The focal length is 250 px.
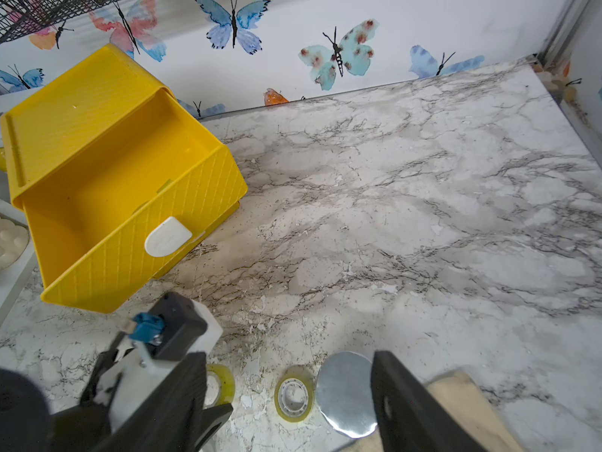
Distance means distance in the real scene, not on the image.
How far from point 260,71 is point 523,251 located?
54.4cm

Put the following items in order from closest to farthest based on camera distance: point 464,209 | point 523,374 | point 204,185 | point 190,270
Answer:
point 204,185 → point 523,374 → point 464,209 → point 190,270

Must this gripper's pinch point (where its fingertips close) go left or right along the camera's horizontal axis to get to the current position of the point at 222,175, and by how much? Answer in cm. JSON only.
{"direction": "left", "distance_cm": 6.7}

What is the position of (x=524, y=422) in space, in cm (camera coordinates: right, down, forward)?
(21.8, 17.9, 26.7)

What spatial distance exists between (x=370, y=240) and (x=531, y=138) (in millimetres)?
291

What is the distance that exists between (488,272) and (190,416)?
372 millimetres

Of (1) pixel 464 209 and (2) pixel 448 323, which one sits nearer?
(2) pixel 448 323

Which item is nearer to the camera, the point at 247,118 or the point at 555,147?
the point at 555,147

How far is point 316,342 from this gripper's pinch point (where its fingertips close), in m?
0.25

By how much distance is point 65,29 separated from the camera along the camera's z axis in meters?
0.48

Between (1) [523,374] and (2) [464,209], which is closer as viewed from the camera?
(1) [523,374]

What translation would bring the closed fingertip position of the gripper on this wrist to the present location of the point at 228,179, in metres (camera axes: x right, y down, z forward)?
(-0.064, -0.093, 0.145)

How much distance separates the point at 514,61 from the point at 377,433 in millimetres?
622

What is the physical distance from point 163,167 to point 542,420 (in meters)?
0.48

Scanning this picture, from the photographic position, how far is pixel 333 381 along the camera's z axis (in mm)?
236

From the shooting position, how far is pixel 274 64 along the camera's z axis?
533mm

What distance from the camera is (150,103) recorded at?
0.30m

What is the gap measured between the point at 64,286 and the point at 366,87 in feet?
1.97

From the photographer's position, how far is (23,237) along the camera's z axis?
47.9cm

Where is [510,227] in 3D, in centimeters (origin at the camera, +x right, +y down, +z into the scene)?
(27.7, 0.2, 35.9)

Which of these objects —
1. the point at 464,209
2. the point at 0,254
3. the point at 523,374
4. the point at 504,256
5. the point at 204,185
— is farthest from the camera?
the point at 0,254

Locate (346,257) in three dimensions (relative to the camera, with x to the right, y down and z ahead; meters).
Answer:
(0.066, 0.043, 0.378)

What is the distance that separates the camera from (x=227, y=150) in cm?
21.9

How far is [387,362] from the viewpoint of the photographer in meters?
0.09

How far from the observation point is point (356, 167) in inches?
17.72

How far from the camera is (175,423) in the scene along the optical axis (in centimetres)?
7.0

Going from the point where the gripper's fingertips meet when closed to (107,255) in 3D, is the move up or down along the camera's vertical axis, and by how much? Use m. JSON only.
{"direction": "up", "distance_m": 0.027}
